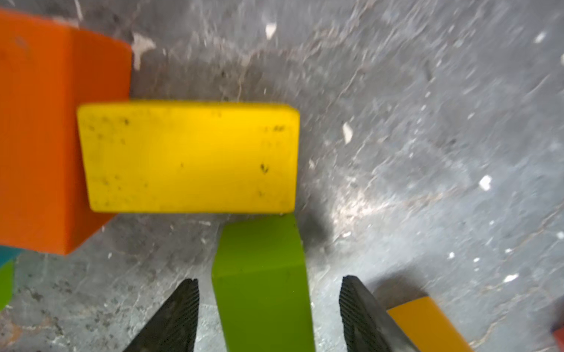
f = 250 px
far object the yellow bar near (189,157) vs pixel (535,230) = pixel (535,230)
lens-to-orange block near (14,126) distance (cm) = 5.8
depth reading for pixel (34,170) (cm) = 6.1
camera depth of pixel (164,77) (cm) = 8.4
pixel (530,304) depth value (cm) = 12.6
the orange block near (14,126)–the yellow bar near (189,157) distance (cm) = 4.3
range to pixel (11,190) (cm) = 6.2
